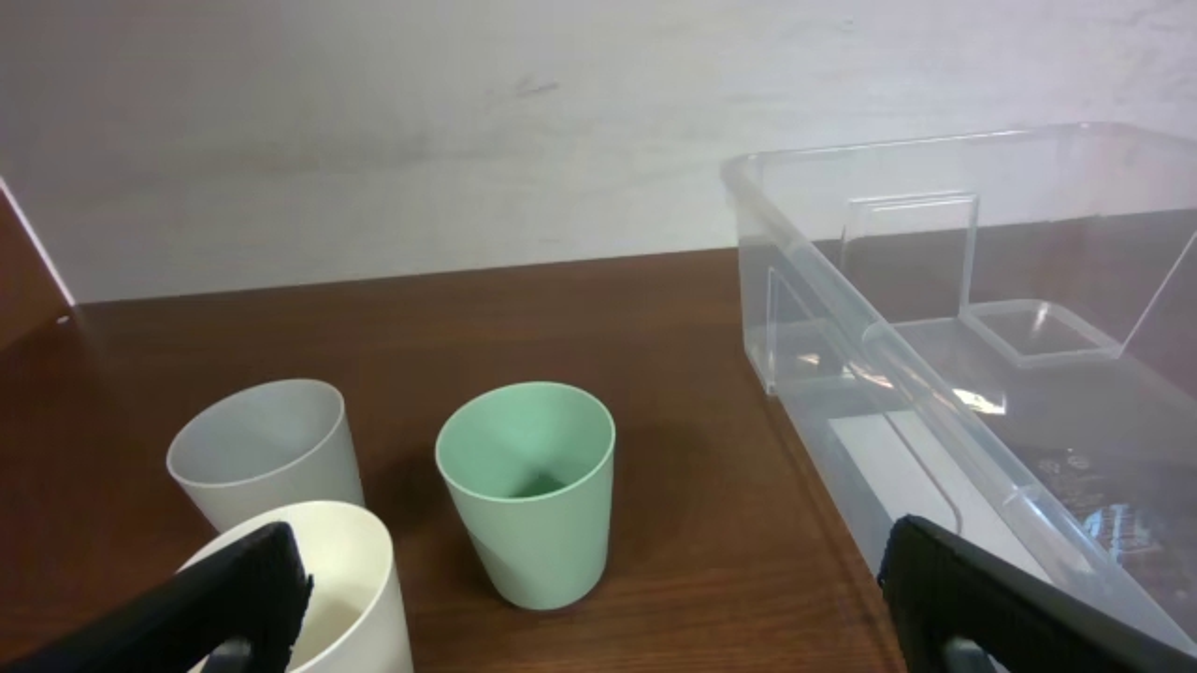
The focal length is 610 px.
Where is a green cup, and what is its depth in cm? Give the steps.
Position in the image: (526, 442)
Endpoints: (525, 384), (525, 606)
Size in pixels = 606 - 384 = 222 px
True size: about 10.1 cm
Distance = focal length * true size / size in pixels = 610 * 10.1 / 222 = 27.8 cm
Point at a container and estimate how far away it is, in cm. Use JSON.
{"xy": [969, 262], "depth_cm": 44.0}
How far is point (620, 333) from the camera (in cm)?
49.6
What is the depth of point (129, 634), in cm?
6.1
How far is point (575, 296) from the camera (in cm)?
56.1
